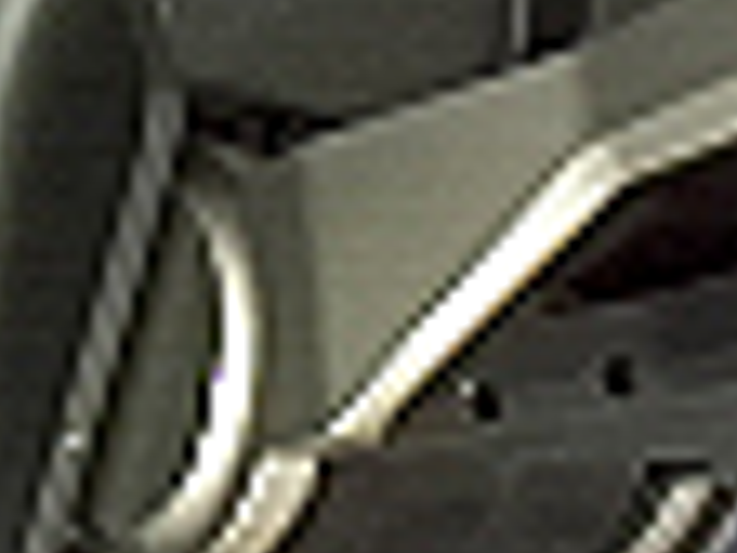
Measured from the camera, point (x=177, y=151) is 32.7 centimetres away.
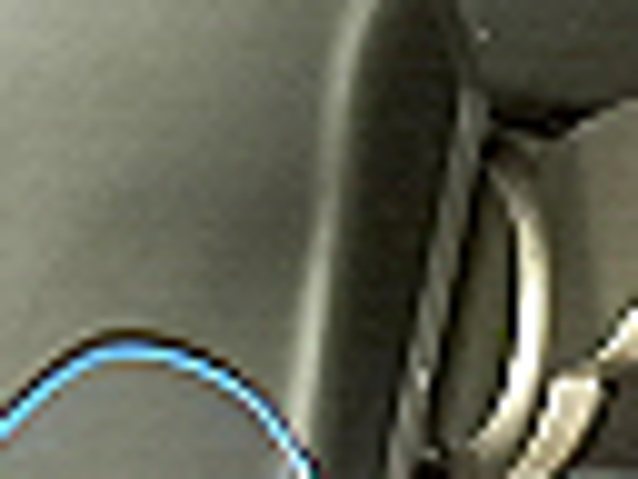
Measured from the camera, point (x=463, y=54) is 30.7 centimetres away.
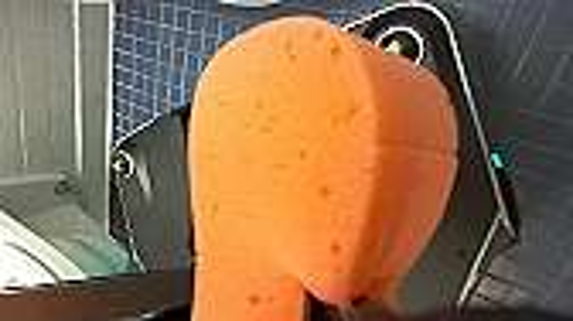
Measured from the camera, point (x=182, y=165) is 53.7 centimetres away.
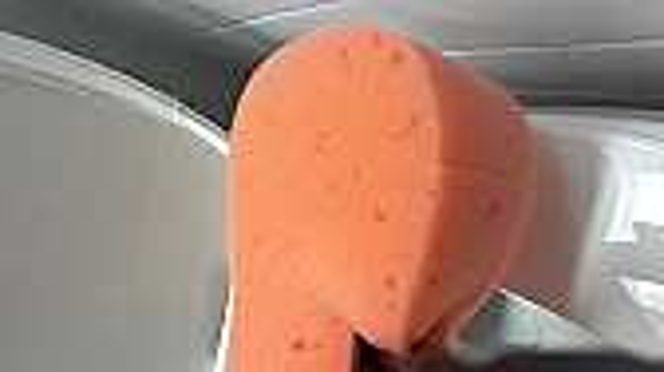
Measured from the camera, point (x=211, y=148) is 31.8 centimetres away.
